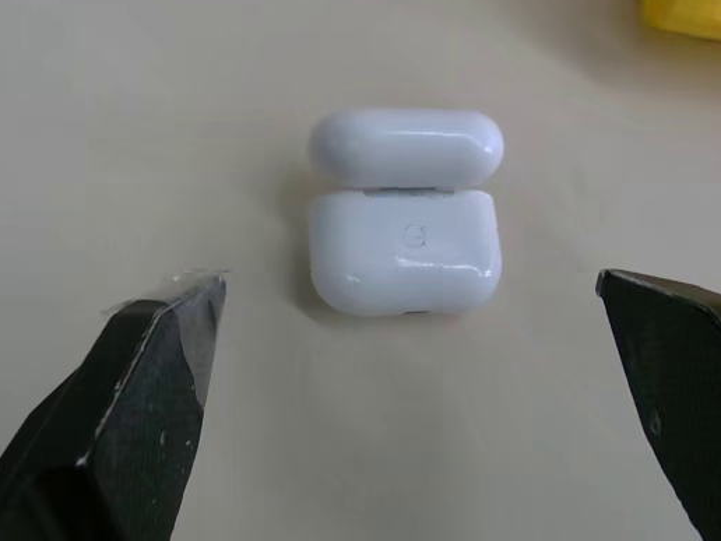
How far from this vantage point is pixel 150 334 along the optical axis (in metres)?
0.069

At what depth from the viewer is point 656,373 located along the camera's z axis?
0.278 feet

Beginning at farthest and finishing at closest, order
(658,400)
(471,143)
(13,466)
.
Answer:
(471,143) > (658,400) > (13,466)

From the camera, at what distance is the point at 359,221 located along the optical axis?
141 mm

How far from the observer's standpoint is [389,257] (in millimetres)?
140

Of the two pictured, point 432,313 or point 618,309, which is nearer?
point 618,309

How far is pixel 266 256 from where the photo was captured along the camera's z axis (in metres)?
0.152

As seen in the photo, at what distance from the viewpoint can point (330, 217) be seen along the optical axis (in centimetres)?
14.2

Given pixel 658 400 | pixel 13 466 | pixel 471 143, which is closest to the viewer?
pixel 13 466

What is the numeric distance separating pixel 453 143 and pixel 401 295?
1.61 inches

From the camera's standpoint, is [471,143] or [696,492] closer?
[696,492]

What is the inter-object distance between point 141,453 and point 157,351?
0.012 meters

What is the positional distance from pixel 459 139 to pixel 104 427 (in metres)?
0.109

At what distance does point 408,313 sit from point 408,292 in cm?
1.3

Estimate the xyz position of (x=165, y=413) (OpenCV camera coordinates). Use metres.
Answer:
(-0.026, 0.019, 0.072)

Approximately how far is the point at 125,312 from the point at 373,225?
77 mm

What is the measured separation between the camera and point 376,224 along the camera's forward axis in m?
0.141

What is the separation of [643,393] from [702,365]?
17 mm

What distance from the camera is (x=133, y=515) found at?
63 mm

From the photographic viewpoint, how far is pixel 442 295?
0.142 meters

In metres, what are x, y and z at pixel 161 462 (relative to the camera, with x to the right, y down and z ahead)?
(-0.025, 0.024, 0.070)

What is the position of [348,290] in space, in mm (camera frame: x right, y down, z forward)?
(-3, 5, 139)
